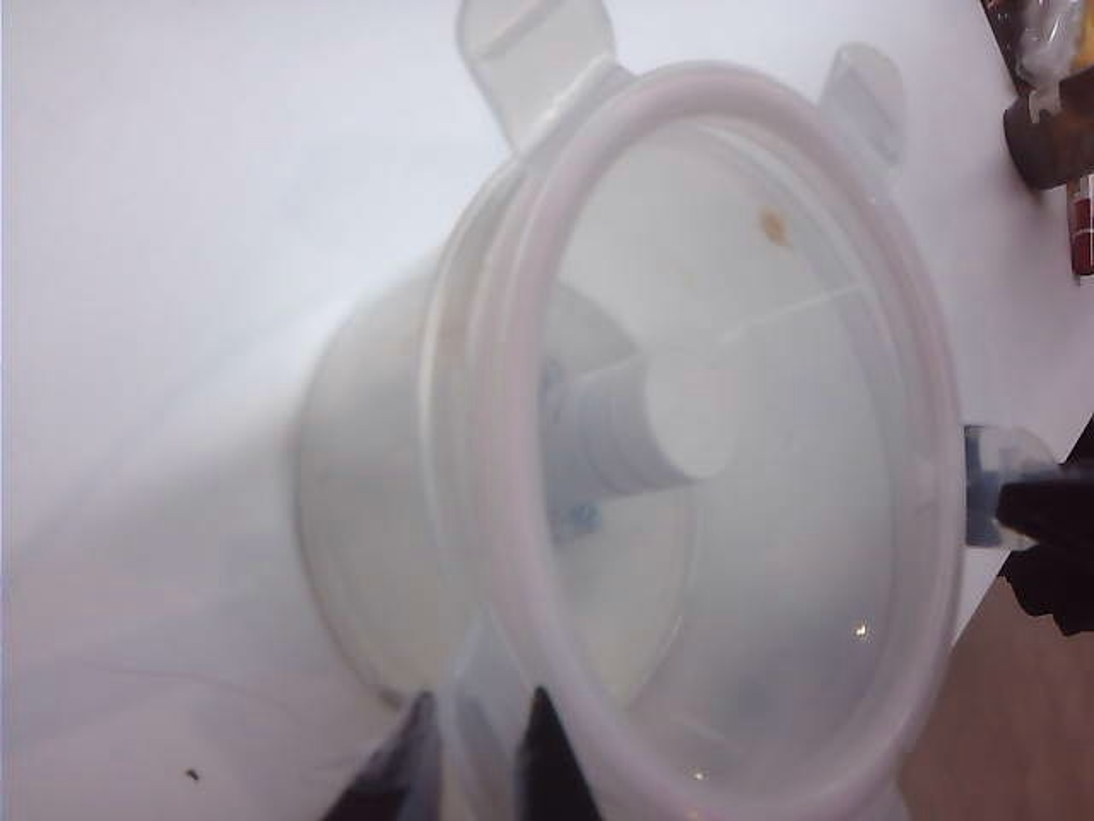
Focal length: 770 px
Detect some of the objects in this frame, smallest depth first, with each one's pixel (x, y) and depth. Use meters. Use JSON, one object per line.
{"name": "clear plastic container", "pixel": [664, 438], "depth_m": 0.160}
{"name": "clear plastic bag", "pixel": [1048, 43], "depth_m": 0.593}

